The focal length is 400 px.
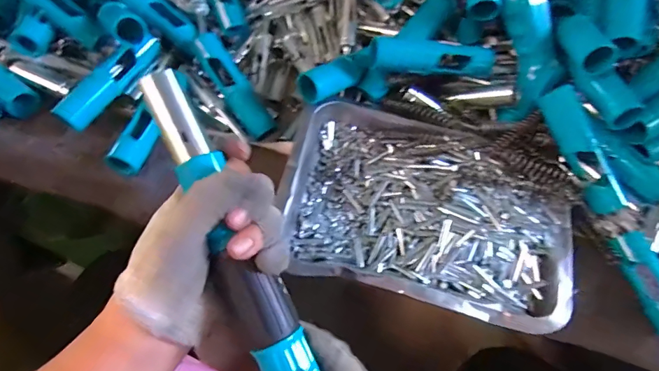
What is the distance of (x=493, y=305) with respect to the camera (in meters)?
0.329

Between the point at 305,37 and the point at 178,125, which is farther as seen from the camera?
the point at 305,37

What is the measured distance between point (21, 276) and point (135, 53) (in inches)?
18.61

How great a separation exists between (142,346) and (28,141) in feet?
1.001

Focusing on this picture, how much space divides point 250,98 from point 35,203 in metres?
0.422

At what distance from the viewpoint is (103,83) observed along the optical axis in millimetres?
399

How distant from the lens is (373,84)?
40.5 centimetres

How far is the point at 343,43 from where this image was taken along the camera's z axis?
0.425 m

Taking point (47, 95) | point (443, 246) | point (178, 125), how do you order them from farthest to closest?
point (47, 95), point (443, 246), point (178, 125)

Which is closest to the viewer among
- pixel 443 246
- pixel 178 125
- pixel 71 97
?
pixel 178 125

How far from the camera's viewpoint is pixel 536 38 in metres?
0.384

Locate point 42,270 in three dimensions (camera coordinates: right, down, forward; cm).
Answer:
(-47.9, 14.2, 67.1)

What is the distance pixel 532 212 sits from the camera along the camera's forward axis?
0.358 meters

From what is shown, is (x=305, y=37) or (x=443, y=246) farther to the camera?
(x=305, y=37)

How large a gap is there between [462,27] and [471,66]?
0.208 ft

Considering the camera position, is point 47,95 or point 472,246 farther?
point 47,95

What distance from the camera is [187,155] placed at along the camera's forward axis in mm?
241

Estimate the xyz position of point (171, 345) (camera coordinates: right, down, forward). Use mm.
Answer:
(-95, 96, 241)

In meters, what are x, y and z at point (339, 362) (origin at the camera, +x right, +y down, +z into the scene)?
(0.006, 0.107, 0.244)

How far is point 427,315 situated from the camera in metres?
0.853

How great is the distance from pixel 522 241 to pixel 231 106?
302 mm

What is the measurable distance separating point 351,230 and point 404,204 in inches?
2.12

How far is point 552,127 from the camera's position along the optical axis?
1.227ft
